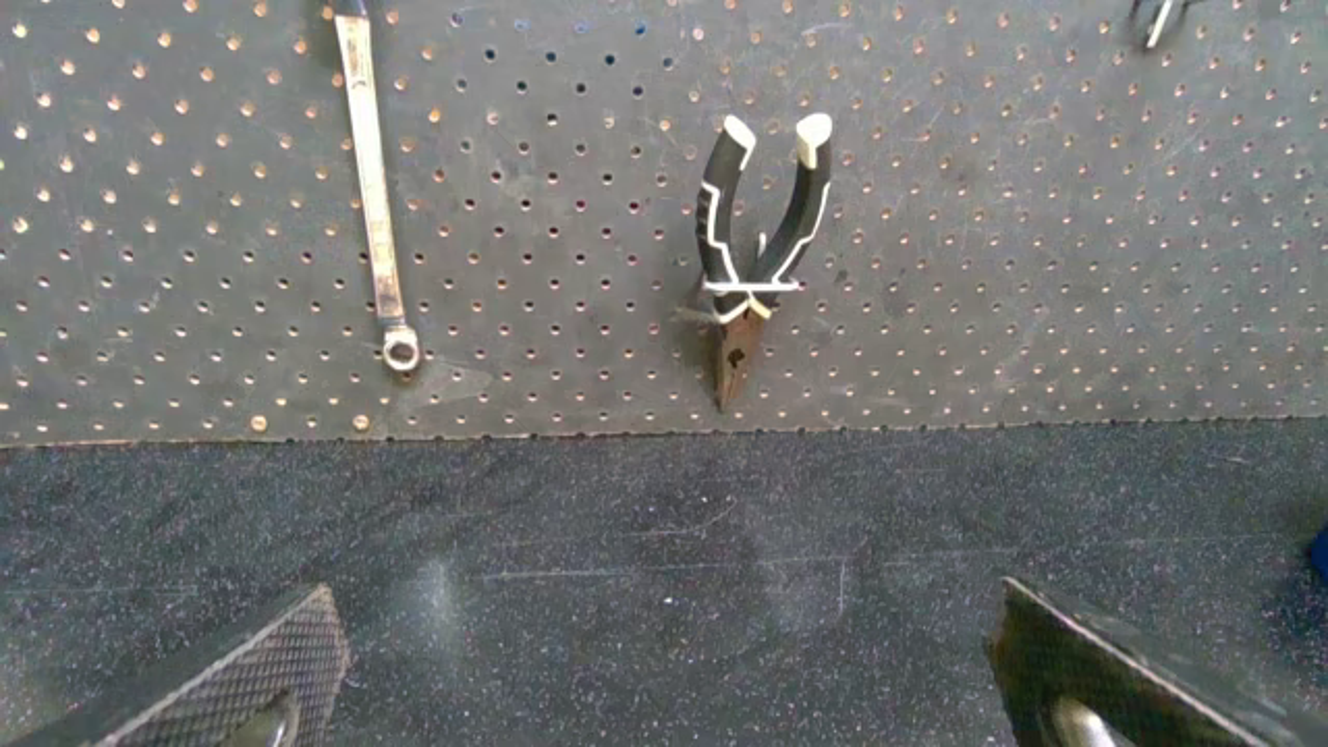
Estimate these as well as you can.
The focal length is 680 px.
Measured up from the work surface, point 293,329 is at 6.4 centimetres.
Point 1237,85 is 19.6 centimetres above the work surface.
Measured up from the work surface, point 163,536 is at 0.0 centimetres.
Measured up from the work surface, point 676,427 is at 0.0 centimetres.
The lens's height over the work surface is 23.0 centimetres.
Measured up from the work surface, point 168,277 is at 9.1 centimetres.
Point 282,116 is 16.4 centimetres above the work surface.
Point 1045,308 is 7.7 centimetres above the work surface.
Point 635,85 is 18.3 centimetres above the work surface.
